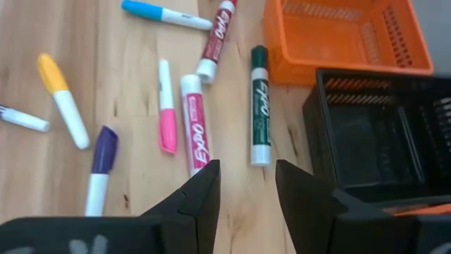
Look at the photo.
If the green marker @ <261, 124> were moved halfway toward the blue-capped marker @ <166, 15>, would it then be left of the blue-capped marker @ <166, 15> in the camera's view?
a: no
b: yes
a
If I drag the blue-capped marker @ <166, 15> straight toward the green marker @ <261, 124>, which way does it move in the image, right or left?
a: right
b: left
a
